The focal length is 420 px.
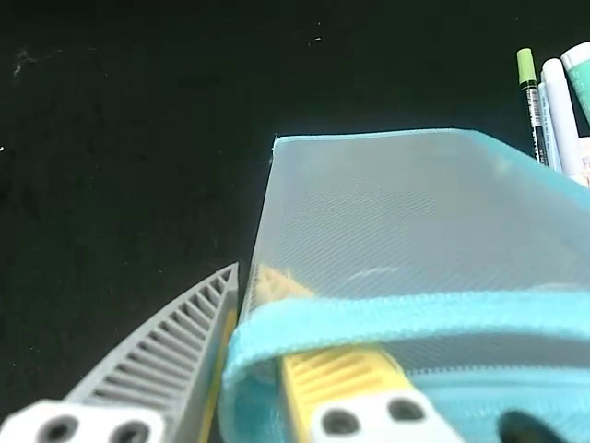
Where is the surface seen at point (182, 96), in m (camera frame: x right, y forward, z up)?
(-0.074, 0.304, 0.086)

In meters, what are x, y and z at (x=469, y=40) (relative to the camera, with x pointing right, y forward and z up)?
(0.135, 0.307, 0.128)

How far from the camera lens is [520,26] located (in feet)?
1.013

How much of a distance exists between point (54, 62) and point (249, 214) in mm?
188

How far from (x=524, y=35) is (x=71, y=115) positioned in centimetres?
33.4

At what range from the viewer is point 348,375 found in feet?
0.268

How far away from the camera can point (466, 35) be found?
0.308 meters

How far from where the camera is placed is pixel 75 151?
0.976 feet

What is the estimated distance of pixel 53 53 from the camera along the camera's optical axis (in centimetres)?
31.5

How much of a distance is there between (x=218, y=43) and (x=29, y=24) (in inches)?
5.79

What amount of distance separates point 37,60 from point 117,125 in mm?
84

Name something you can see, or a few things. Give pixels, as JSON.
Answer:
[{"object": "pouch", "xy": [415, 212]}]

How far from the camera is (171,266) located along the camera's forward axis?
277 mm

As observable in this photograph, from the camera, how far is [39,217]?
289 millimetres

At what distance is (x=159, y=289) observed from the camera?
274 mm
